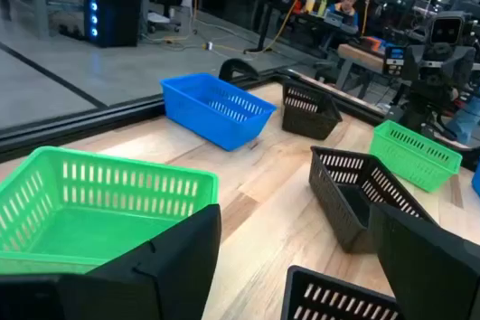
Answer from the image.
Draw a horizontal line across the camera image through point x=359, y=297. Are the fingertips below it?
no

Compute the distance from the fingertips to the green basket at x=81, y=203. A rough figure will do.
10 in

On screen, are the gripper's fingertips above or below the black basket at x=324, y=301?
above

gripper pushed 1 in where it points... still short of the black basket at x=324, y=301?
yes

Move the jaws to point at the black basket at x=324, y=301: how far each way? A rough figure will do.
right: 1 in / down: 5 in

